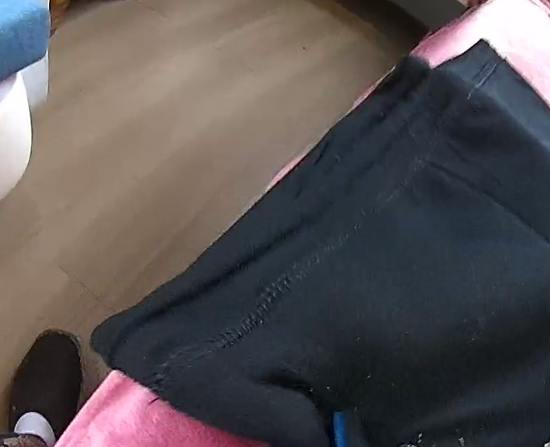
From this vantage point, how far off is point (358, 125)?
8.6 inches
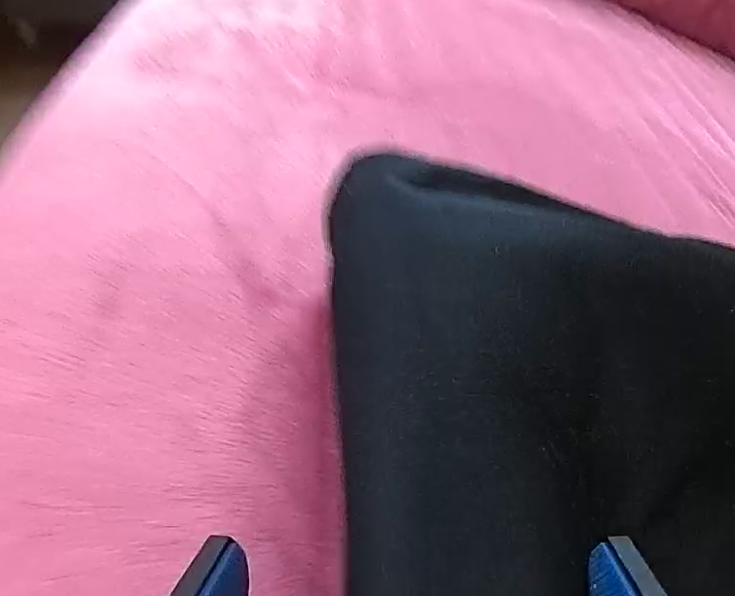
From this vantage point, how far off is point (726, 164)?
19.3 inches
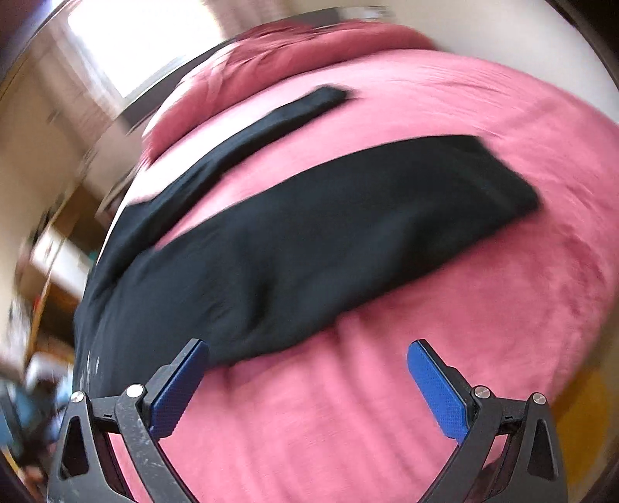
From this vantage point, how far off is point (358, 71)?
23.2 inches
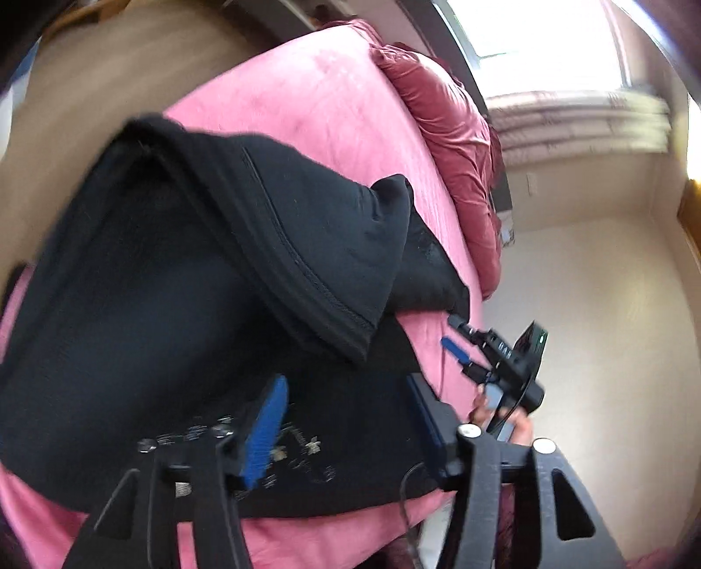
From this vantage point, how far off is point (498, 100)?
49.4 inches
